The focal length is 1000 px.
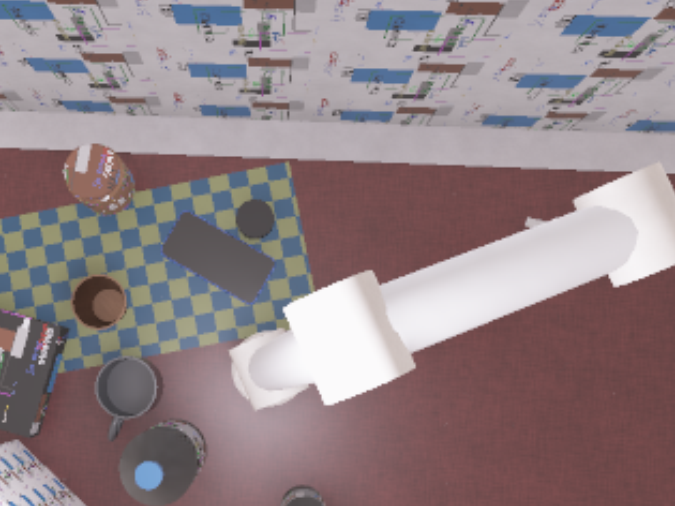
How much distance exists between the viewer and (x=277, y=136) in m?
2.358

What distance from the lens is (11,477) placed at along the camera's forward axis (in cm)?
120.1

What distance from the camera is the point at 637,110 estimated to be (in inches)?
86.94

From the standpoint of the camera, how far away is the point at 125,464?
1132 millimetres

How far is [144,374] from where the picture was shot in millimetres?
1385

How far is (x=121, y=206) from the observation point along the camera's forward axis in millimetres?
1381

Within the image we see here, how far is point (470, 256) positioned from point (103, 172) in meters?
0.605

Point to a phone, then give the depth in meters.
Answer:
[217, 258], 1.405 meters

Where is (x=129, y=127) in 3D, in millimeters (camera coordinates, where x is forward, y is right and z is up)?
(2339, -489, 297)

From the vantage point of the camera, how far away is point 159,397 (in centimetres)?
136.6

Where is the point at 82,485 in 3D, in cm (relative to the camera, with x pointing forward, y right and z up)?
(136.7, -35.5, -32.6)

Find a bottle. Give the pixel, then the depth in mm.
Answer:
(163,462), 1104 mm

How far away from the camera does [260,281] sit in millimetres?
1405

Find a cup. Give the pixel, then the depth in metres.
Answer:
(99, 301), 1.392 metres
